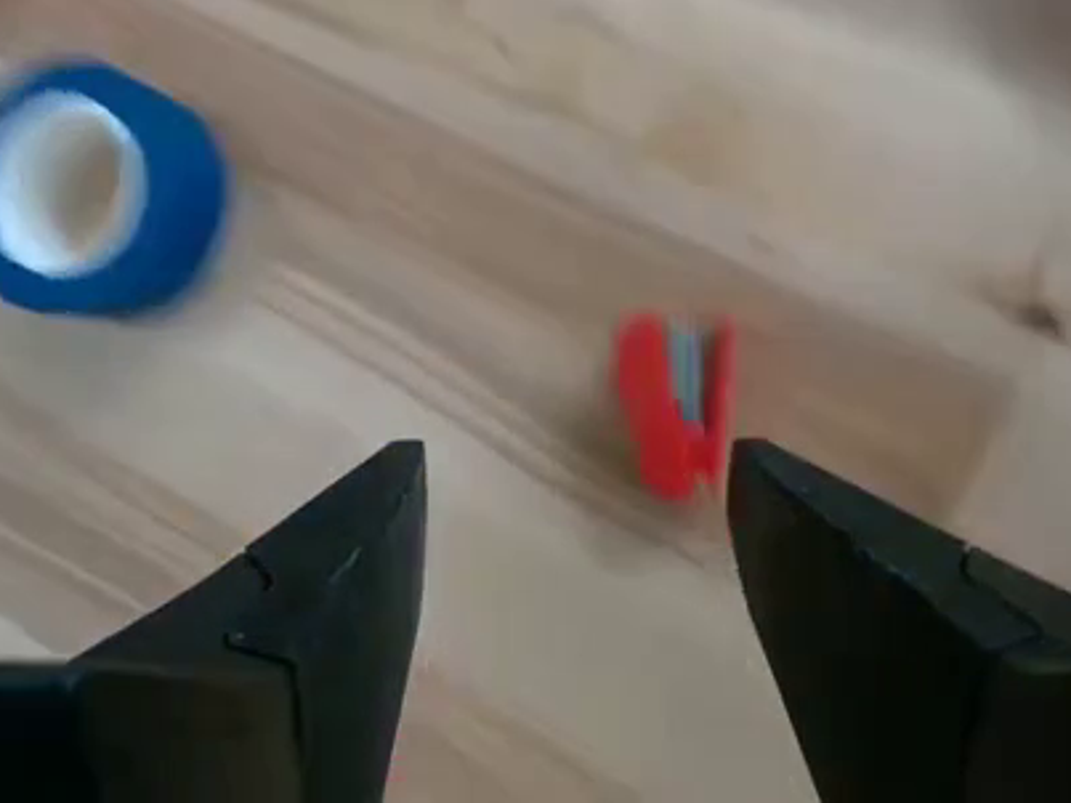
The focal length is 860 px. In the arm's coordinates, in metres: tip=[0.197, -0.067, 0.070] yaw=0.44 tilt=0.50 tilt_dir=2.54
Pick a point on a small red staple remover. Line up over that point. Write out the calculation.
Small red staple remover: at (671, 352)
Going straight down, the gripper lands at: (655, 432)
Offset right in the picture ≈ 0.003 m
Offset up in the picture ≈ 0.018 m
Picture right, in the arm's axes = (cos(yaw), sin(yaw)) = (cos(0.44), sin(0.44)) = (0.905, 0.426)
Picture up, in the arm's axes = (-sin(yaw), cos(yaw)) = (-0.426, 0.905)
Move = offset right * picture right + offset up * picture up = 0.003 * (0.905, 0.426) + 0.018 * (-0.426, 0.905) = (-0.005, 0.018) m
Target = tip + move = (0.197, -0.067) + (-0.005, 0.018) = (0.192, -0.049) m
Distance to move = sqrt((-0.005)^2 + 0.018^2) = 0.019 m
Already lined up (within 0.02 m)? 0.019 < 0.02, so yes
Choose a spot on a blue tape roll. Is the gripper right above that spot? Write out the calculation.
Blue tape roll: at (94, 192)
Going straight down, the gripper lands at: (655, 432)
Offset right in the picture ≈ -0.149 m
Offset up in the picture ≈ 0.061 m
Picture right, in the arm's axes = (cos(yaw), sin(yaw)) = (cos(0.44), sin(0.44)) = (0.905, 0.426)
Picture up, in the arm's axes = (-sin(yaw), cos(yaw)) = (-0.426, 0.905)
Move = offset right * picture right + offset up * picture up = -0.149 * (0.905, 0.426) + 0.061 * (-0.426, 0.905) = (-0.161, -0.008) m
Target = tip + move = (0.197, -0.067) + (-0.161, -0.008) = (0.036, -0.075) m
Distance to move = sqrt((-0.161)^2 + (-0.008)^2) = 0.161 m
Lined up (within 0.02 m)? 0.161 >= 0.02, so no
